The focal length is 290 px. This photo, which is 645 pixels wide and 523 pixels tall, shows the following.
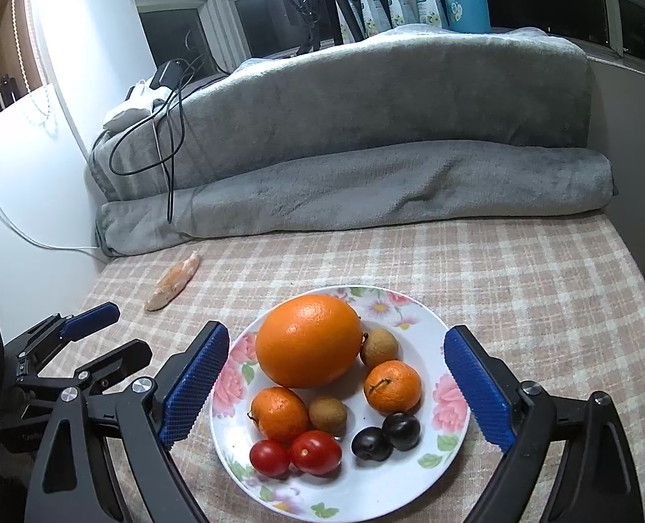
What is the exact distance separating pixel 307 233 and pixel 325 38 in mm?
338

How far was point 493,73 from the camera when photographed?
21.6 cm

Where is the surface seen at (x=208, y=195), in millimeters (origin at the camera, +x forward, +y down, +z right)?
(369, -90, -158)

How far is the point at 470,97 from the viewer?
0.245 meters

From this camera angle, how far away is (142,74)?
500mm

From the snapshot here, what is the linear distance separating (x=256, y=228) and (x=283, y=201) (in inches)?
2.31

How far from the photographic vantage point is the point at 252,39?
85.7cm

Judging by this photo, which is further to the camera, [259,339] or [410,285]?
[410,285]

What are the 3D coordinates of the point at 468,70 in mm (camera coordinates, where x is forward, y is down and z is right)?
(224, -198, 152)

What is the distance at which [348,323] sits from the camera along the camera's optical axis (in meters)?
0.184

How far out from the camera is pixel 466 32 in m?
0.383

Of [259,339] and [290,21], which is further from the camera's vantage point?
[290,21]

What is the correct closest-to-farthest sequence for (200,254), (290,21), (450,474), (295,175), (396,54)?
(450,474)
(396,54)
(295,175)
(200,254)
(290,21)

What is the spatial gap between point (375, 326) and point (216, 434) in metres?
0.143

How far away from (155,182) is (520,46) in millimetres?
558

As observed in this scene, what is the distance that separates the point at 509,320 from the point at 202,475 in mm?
277

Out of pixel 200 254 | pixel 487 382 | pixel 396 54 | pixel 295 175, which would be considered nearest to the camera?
pixel 487 382

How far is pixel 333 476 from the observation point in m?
0.145

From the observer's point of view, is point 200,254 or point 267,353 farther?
point 200,254

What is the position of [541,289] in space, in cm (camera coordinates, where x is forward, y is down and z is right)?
(20.5, 2.8, 19.7)

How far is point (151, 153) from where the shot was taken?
0.379m

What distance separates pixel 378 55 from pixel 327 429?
0.334 meters

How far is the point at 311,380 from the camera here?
174mm
